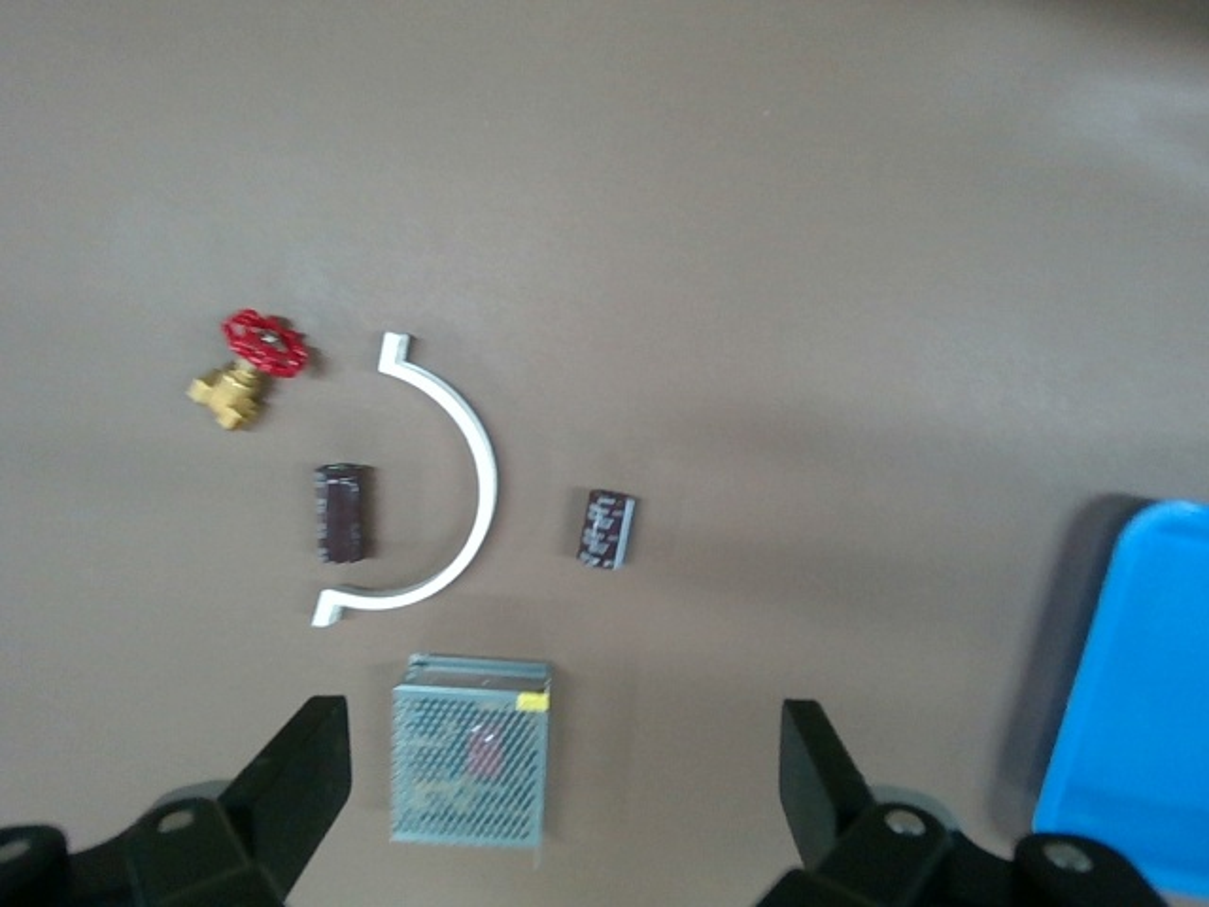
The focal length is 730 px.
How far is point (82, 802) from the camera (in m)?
0.517
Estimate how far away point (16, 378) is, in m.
0.477
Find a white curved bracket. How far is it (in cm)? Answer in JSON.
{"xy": [391, 363], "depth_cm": 45.5}
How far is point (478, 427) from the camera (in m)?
0.475
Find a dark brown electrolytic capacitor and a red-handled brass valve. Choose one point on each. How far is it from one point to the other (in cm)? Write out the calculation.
Dark brown electrolytic capacitor: at (342, 480), depth ≈ 46.7 cm
Red-handled brass valve: at (271, 350), depth ≈ 43.6 cm
Difference across the image ≈ 8.5 cm
Depth difference = 46.7 - 43.6 = 3.1 cm
Total distance = √(difference across the image² + depth difference²) = √(8.5² + 3.1²) = 9.0 cm
